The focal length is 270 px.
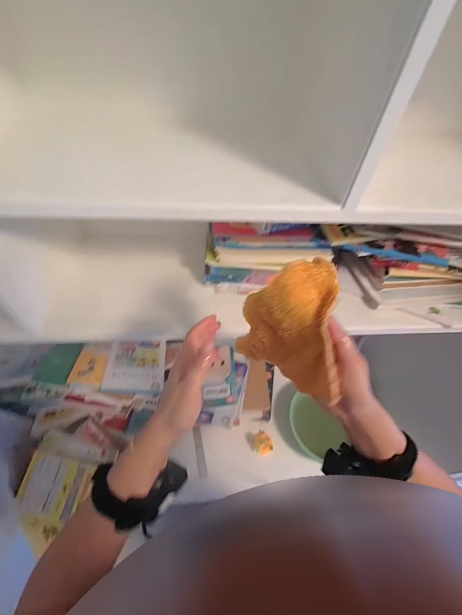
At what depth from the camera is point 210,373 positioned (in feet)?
3.267

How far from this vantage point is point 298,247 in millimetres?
546

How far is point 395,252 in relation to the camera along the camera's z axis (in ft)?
1.638

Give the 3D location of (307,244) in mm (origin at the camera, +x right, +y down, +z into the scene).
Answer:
(157, -129, 545)

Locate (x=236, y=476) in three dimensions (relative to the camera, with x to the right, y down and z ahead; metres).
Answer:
(0.017, 0.568, 0.889)

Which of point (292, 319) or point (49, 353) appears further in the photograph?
point (49, 353)

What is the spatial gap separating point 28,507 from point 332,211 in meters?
1.051

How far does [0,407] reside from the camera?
83.1 centimetres

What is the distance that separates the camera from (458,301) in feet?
1.882

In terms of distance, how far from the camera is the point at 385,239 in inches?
20.07

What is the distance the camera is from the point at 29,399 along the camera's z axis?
860 mm

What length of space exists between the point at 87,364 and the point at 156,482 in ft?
2.086

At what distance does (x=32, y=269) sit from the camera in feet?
1.419

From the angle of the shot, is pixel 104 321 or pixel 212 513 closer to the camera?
pixel 212 513

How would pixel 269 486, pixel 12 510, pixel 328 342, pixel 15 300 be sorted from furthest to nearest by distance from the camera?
pixel 12 510 → pixel 269 486 → pixel 15 300 → pixel 328 342

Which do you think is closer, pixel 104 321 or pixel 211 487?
pixel 104 321

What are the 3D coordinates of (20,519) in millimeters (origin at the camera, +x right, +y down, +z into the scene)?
(-574, 579, 724)

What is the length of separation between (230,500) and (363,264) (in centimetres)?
54.7

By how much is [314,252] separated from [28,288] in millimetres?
517

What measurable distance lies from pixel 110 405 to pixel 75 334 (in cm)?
41.9

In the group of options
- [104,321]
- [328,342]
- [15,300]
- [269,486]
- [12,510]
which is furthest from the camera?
[12,510]

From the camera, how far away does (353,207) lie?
0.320 m

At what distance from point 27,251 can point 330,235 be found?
538mm
